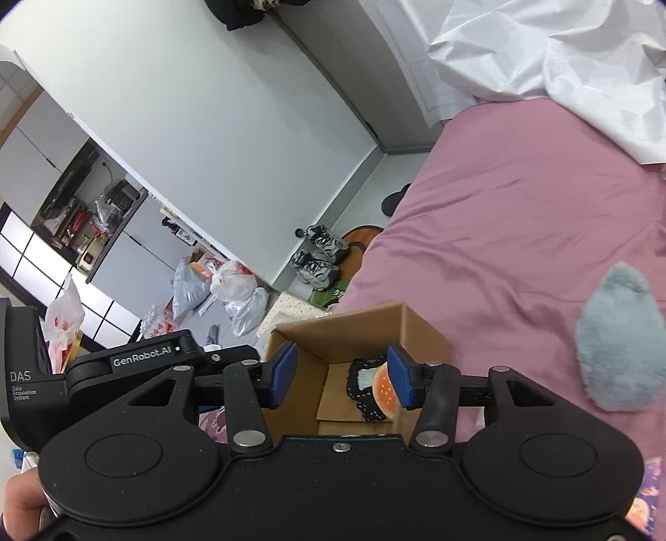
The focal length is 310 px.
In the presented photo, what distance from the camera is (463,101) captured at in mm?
544

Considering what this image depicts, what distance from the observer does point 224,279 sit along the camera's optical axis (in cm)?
124.9

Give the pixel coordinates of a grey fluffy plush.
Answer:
(620, 346)

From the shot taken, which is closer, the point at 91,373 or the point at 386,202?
the point at 91,373

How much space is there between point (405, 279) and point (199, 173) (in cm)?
101.9

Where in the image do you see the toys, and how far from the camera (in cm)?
(381, 388), 25.4 cm

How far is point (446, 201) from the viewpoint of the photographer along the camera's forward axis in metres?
0.387

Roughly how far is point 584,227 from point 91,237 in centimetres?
274.7

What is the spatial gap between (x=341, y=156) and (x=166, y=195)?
817 millimetres

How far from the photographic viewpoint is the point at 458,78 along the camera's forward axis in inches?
17.73

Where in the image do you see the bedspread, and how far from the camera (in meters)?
[521,232], 0.289 meters

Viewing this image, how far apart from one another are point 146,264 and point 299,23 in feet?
6.186

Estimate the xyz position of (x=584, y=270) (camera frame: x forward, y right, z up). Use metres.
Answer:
(0.219, 0.221, 0.003)

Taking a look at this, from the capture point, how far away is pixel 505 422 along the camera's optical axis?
0.188 ft

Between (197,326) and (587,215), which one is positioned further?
(197,326)

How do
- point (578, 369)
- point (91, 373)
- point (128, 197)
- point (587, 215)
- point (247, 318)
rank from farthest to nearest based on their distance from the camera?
point (128, 197) > point (247, 318) > point (587, 215) > point (578, 369) > point (91, 373)

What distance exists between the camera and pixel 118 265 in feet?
6.071

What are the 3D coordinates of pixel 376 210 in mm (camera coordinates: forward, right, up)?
(1304, 152, 271)

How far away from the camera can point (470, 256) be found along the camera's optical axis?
0.318 m

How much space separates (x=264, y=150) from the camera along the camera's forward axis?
119.6 cm
